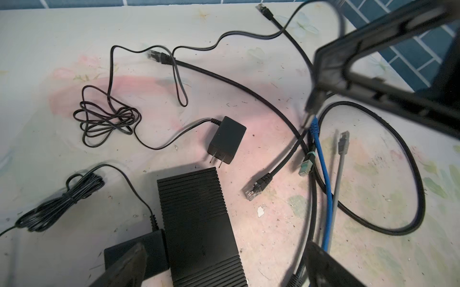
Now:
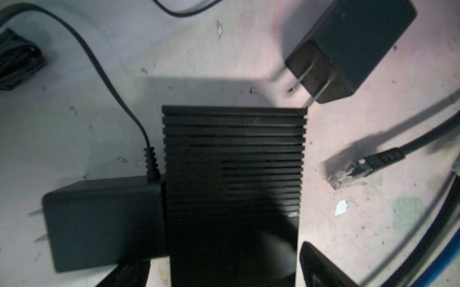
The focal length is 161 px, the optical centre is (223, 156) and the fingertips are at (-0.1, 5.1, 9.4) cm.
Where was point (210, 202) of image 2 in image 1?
[183, 219]
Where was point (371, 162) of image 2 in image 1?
[259, 182]
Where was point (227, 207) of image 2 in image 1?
[193, 222]
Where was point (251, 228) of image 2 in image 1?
[208, 230]
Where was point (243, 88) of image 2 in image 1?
[192, 167]
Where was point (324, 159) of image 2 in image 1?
[241, 188]
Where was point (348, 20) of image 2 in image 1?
[221, 135]
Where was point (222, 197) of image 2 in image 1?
[190, 217]
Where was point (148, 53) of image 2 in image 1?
[146, 164]
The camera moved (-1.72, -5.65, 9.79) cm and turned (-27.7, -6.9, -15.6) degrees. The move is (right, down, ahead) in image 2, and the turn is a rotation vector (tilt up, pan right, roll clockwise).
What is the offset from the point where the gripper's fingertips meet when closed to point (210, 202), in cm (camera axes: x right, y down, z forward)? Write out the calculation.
Same point in image 1: (183, 219)
Lens distortion: small, but non-square pixels can throw off triangulation
Estimated depth: about 7.5 cm
Right of the camera = (x - centre x) * depth / focal length = (210 - 223) * 7.5 / 161 = -0.6 cm
Down from the camera = (y - centre y) * depth / focal length = (202 - 156) * 7.5 / 161 = 2.1 cm
Offset = (right, down, depth) - fingertips = (-0.6, 2.1, 7.5) - (-0.1, 5.1, 9.4) = (-0.5, -3.0, -1.9) cm
Would closing now pinch that exact spot? no
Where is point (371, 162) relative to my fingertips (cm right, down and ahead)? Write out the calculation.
Same point in image 1: (259, 182)
Lens distortion: small
Corrected for the turn = (259, 182) rotated by (27.7, 6.9, 15.6) degrees = (284, 115)
Disparity in x = 284 - 371 = -87 px
Pixels from centre = 284 - 223 = 61 px
Depth = (focal length * move right - pixels from centre * move ahead) / disparity = (161 * (-1.72) - 61 * 9.79) / (-87) = (-276.92 - 597.19) / (-87) = -874.11 / (-87) = 10.0 cm
Right of the camera = (x - centre x) * depth / focal length = (371 - 223) * 10.0 / 161 = 9.2 cm
Down from the camera = (y - centre y) * depth / focal length = (162 - 156) * 10.0 / 161 = 0.4 cm
Offset = (right, down, depth) - fingertips = (9.2, 0.4, 10.0) - (-0.1, 5.1, 9.4) = (9.3, -4.7, 0.6) cm
Would closing now pinch that exact spot? no
